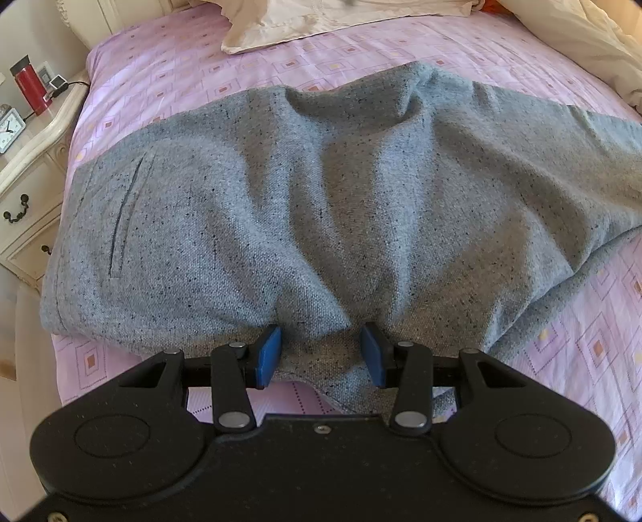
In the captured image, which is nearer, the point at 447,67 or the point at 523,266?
the point at 523,266

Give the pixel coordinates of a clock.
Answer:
(10, 128)

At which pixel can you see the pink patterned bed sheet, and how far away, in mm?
[160, 72], 353 mm

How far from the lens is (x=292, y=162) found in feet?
0.57

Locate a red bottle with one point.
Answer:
[34,86]

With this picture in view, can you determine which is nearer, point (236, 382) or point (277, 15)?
point (236, 382)

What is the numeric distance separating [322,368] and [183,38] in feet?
2.15

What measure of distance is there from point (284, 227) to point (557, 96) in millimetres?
407

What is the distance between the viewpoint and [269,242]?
15.2cm

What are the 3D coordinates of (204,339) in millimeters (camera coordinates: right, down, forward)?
(-59, 38, 137)

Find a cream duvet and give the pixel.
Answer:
(581,36)

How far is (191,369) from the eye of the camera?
0.09 meters

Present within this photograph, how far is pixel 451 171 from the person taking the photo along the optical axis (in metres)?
0.17

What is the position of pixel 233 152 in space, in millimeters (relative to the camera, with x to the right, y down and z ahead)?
(-60, -73, 183)

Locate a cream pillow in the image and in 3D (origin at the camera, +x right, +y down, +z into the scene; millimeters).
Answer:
(321, 20), at (-5, -389, 367)

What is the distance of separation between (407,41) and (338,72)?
154 mm

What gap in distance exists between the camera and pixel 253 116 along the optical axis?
0.630 feet

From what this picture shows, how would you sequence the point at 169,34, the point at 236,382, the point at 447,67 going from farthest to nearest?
the point at 169,34
the point at 447,67
the point at 236,382

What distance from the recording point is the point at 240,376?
0.253 feet

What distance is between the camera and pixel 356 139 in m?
0.18

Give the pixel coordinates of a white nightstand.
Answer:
(36, 160)

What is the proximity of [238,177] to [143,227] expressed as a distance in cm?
6.5

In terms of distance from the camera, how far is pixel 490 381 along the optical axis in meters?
0.08
